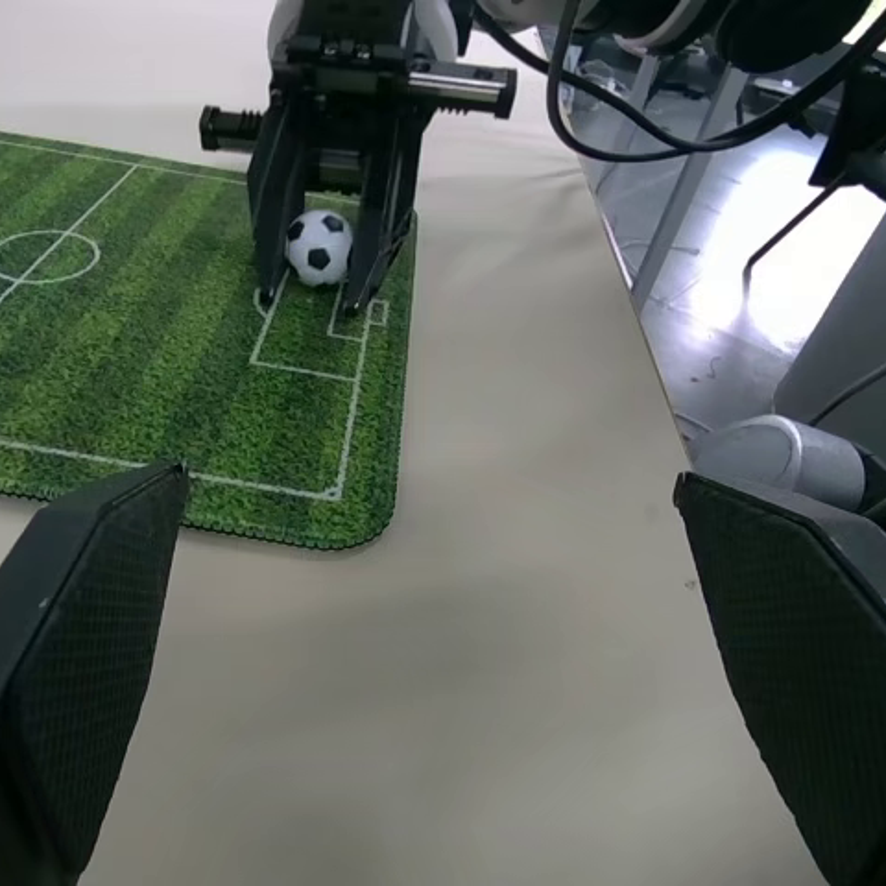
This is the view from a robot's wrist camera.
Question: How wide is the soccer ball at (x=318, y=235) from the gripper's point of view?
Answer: My estimate is 1.9 centimetres.

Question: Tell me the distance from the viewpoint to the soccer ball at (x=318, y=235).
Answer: 22.3 centimetres or so.

